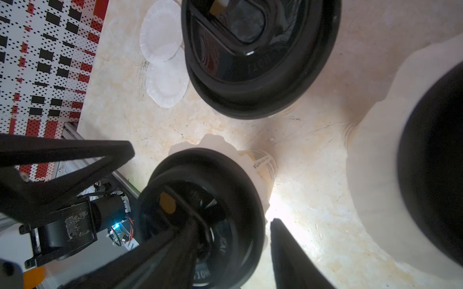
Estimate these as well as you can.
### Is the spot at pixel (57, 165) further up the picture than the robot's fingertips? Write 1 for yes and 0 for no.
1

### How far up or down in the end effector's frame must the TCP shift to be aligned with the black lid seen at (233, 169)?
up: 0.033 m

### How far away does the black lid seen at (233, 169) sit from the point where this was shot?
0.093 m

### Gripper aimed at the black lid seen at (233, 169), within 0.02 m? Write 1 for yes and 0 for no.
0

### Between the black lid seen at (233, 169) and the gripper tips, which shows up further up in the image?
the black lid seen at (233, 169)

